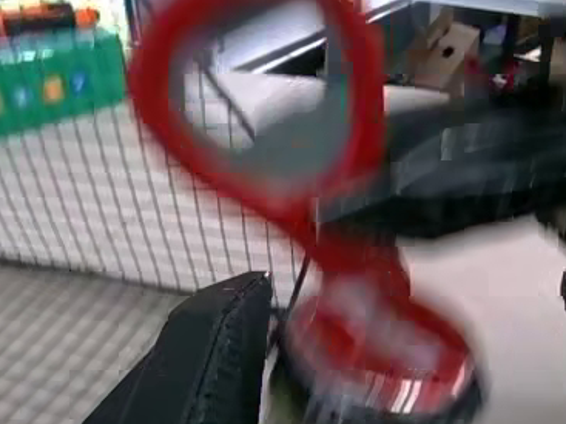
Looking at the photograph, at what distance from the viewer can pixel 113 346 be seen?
13.05 inches

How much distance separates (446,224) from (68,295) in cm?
30.6

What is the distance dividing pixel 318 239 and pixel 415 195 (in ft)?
0.082

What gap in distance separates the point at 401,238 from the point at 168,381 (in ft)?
0.213

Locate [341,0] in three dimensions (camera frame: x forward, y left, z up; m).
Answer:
(0.109, -0.011, 0.037)

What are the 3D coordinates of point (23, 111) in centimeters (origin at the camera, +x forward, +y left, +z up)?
(59.2, 23.3, 9.0)

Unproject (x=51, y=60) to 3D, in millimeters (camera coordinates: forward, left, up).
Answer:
(593, 208, 137)

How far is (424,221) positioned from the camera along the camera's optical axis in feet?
0.387

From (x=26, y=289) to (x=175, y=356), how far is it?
1.127ft

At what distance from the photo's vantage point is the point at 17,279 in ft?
1.295

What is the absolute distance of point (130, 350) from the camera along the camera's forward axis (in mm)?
326

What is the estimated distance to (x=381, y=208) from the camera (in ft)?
0.378

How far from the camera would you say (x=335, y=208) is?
0.385 feet

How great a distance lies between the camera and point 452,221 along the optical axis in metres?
0.119

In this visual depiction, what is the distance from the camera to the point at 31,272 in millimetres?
402

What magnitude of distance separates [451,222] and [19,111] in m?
0.549

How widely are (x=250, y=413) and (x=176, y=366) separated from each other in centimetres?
1.4

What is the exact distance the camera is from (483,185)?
11.7cm
